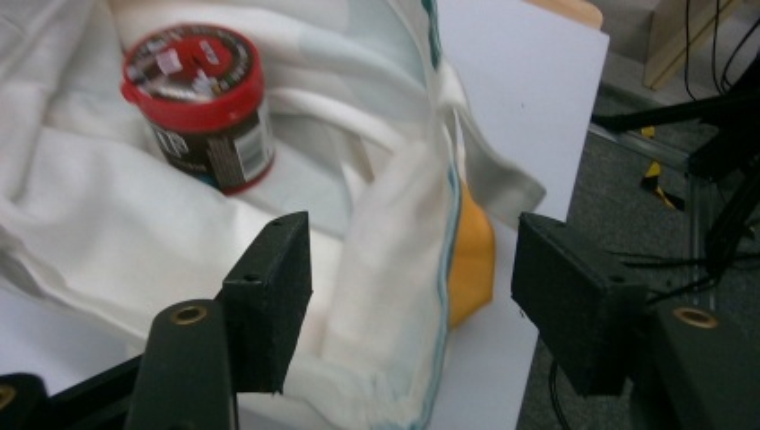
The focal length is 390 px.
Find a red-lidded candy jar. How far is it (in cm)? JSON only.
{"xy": [201, 103], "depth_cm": 17.8}
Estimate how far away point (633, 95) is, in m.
1.336
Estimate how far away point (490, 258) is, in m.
0.222
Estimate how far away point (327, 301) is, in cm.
19.3
